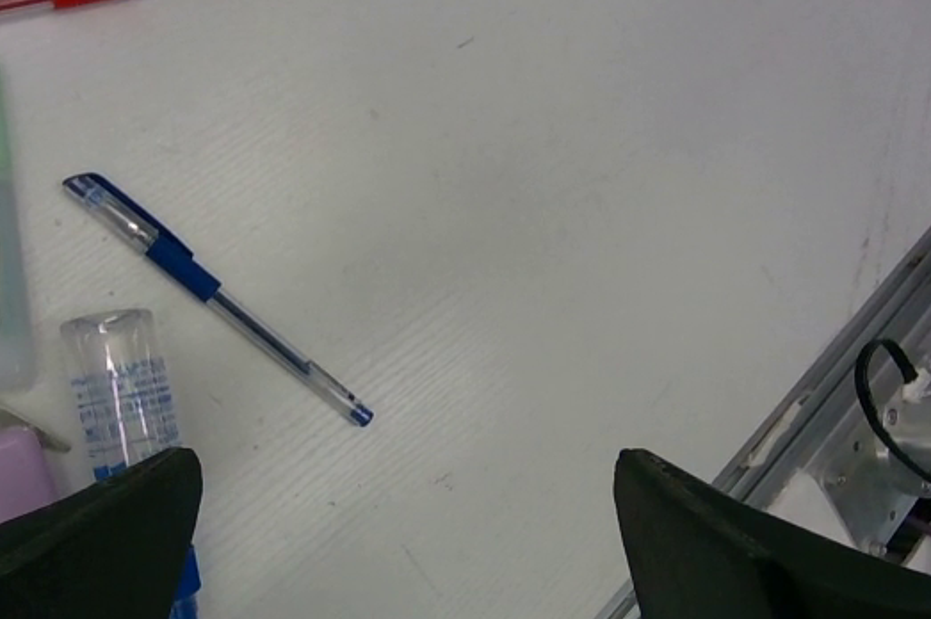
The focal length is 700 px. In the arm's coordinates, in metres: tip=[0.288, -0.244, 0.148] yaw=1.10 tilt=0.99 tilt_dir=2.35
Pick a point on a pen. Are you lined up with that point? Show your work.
Pen: pixel (100, 198)
Going straight down, the gripper lands at: (258, 438)
Error right in the image ≈ -0.061 m
Error up in the image ≈ 0.090 m
Image right, in the arm's axes = (cos(yaw), sin(yaw)) = (cos(1.10), sin(1.10)) = (0.454, 0.891)
Image up, in the arm's axes = (-sin(yaw), cos(yaw)) = (-0.891, 0.454)
Move = error right · image right + error up · image up = -0.061 · (0.454, 0.891) + 0.090 · (-0.891, 0.454) = (-0.108, -0.013) m
Goal = tip + move = (0.288, -0.244) + (-0.108, -0.013) = (0.180, -0.257) m
Distance to move = √((-0.108)² + (-0.013)²) = 0.109 m
Lined up (within 0.02 m)? 0.109 ≥ 0.02, so no
